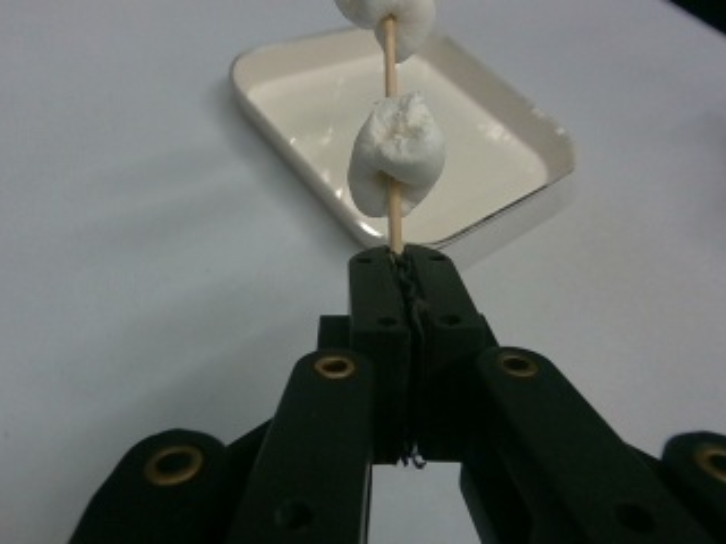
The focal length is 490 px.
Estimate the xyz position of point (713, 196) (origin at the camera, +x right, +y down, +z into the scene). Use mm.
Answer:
(217, -47, 309)

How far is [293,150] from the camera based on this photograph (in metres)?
0.222

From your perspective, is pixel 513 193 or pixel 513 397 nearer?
pixel 513 397

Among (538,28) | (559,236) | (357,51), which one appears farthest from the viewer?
(538,28)

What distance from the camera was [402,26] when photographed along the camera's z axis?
0.544 ft

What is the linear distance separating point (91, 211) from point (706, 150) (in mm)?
379

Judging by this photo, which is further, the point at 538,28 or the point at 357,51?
the point at 538,28

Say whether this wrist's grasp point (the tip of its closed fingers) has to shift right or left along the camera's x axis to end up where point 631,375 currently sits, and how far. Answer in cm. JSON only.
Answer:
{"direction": "right", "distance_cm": 10.9}

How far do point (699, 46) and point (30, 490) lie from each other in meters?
0.567

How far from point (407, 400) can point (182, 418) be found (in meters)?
0.107

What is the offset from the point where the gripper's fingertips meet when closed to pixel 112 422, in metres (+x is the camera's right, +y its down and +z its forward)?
(-0.087, 0.046, 0.043)

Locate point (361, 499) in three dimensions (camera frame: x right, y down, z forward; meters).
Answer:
(0.000, 0.023, 0.051)

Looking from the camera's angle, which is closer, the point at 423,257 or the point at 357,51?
the point at 423,257

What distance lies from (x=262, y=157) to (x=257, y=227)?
0.045m

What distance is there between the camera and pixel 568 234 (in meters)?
0.258

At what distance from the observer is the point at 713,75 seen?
41.5 cm

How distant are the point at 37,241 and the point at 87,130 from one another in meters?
0.068

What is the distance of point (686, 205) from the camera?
11.70 inches

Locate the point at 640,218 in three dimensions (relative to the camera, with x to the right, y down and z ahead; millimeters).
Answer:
(156, -30, 280)

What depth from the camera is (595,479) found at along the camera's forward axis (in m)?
0.053

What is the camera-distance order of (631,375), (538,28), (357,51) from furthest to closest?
1. (538,28)
2. (357,51)
3. (631,375)

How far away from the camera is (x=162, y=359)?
0.561 feet

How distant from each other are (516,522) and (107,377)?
0.477 feet

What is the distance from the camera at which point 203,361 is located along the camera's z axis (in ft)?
0.570

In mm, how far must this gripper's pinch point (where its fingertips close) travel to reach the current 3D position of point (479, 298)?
117

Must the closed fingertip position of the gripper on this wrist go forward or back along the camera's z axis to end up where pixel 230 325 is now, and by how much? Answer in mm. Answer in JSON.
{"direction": "forward", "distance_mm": 73}

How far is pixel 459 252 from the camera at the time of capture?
0.764ft
